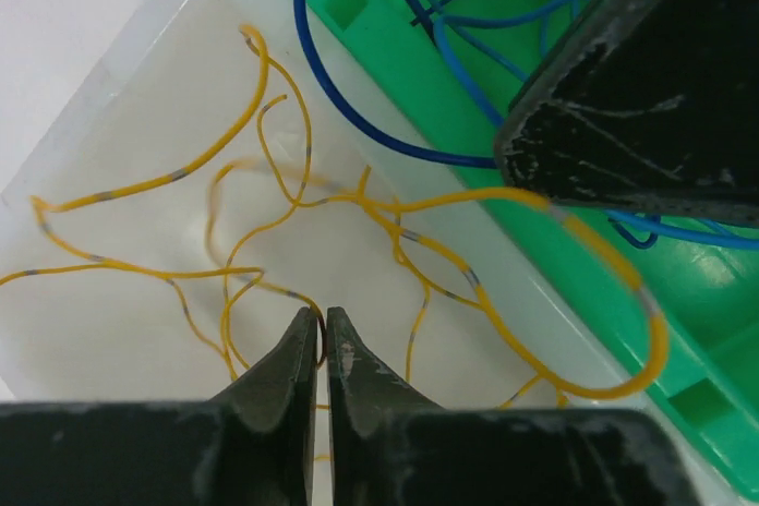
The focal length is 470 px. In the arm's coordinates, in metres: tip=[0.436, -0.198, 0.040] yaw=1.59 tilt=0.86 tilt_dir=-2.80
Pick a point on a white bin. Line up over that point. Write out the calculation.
White bin: at (76, 333)
Where the gripper would land: (345, 303)
Offset right in the image ≈ -0.132 m
Offset up in the image ≈ -0.021 m
Image right, in the arm's axes = (cos(yaw), sin(yaw)) = (cos(1.59), sin(1.59)) = (-0.019, 1.000)
Image up, in the arm's axes = (-sin(yaw), cos(yaw)) = (-1.000, -0.019)
Move = offset right × image right + offset up × image up = -0.132 × (-0.019, 1.000) + (-0.021) × (-1.000, -0.019) = (0.024, -0.132) m
Goal = tip + move = (0.436, -0.198) + (0.024, -0.132) = (0.460, -0.330) m
Length of the move = √(0.024² + (-0.132)²) = 0.134 m
Lined up already (within 0.02 m)? 0.134 ≥ 0.02, so no
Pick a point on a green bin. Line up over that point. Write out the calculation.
Green bin: at (731, 322)
Where the gripper would land: (345, 303)
Offset right in the image ≈ 0.114 m
Offset up in the image ≈ 0.001 m
Image right, in the arm's axes = (cos(yaw), sin(yaw)) = (cos(1.59), sin(1.59)) = (-0.019, 1.000)
Image up, in the arm's axes = (-sin(yaw), cos(yaw)) = (-1.000, -0.019)
Move = offset right × image right + offset up × image up = 0.114 × (-0.019, 1.000) + 0.001 × (-1.000, -0.019) = (-0.003, 0.114) m
Goal = tip + move = (0.436, -0.198) + (-0.003, 0.114) = (0.433, -0.084) m
Length of the move = √((-0.003)² + 0.114²) = 0.114 m
Lined up already (within 0.02 m)? 0.114 ≥ 0.02, so no
